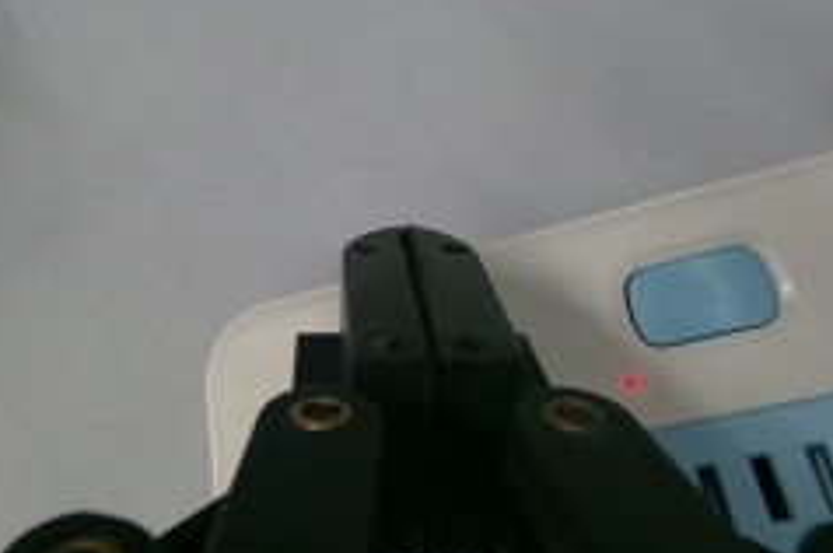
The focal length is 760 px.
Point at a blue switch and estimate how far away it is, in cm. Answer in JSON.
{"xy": [701, 292], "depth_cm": 10.0}
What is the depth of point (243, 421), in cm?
11.5
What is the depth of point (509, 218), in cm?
14.3
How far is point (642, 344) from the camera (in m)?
0.10
